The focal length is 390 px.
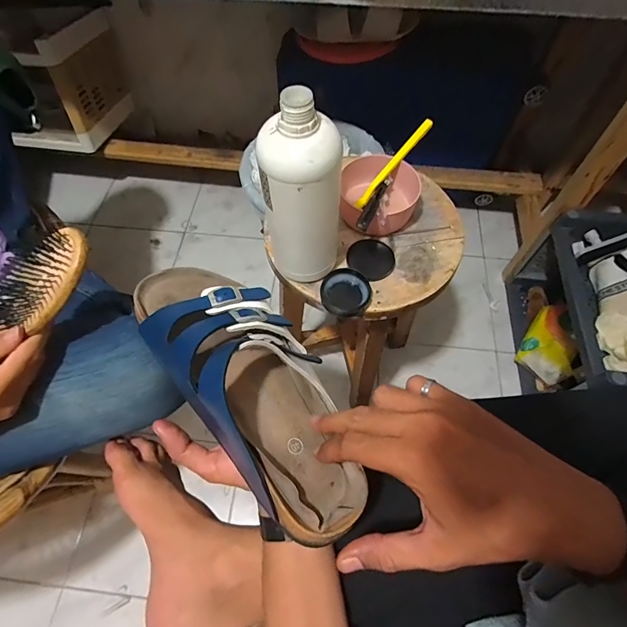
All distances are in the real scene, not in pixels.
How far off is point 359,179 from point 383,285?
17.2 cm

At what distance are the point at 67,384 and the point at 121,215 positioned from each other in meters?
0.96

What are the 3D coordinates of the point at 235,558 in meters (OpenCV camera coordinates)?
(-0.071, 0.222, 0.352)

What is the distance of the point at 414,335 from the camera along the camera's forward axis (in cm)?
100.9

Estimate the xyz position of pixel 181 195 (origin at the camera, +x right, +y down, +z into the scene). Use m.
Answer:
(-0.428, -0.383, 1.265)

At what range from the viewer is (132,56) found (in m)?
1.16

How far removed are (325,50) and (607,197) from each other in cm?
91.2

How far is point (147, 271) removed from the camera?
1161 mm

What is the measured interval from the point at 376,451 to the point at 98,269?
1.18 metres

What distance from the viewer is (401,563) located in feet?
0.77

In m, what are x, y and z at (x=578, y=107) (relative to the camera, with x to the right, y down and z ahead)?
(0.698, -0.542, 1.027)

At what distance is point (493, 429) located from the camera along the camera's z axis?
0.24 meters

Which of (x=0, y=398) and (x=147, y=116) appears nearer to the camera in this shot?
(x=0, y=398)

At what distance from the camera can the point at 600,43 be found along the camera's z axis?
90.4 cm

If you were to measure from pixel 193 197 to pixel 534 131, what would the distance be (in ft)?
3.54

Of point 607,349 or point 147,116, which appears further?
point 147,116

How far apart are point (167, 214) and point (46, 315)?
0.94 metres

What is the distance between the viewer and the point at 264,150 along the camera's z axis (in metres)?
0.36

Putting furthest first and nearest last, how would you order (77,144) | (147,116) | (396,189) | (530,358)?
(147,116), (77,144), (530,358), (396,189)

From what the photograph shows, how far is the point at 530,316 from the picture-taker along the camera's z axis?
3.360 feet

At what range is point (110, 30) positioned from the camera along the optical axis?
106.8 cm

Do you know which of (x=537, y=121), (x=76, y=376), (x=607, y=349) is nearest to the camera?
(x=76, y=376)
